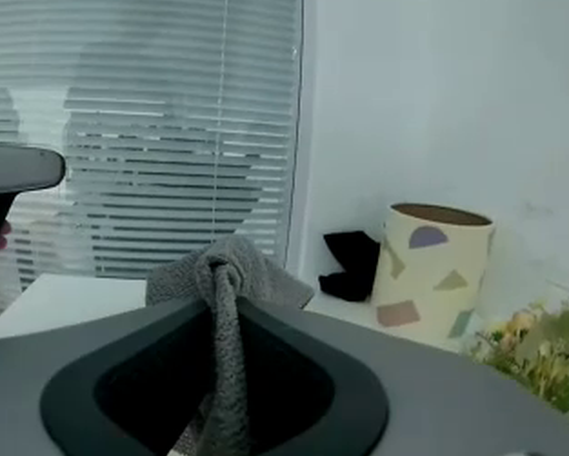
**Question:** What distance is the point at (431,222) from the camera at?
**Answer:** 14.5 inches.

**Question:** What's the depth to the point at (397,2)?
**Answer:** 18.9 inches.

**Question:** Find the distance between the point at (399,318) and the camera.
**Answer:** 16.6 inches.

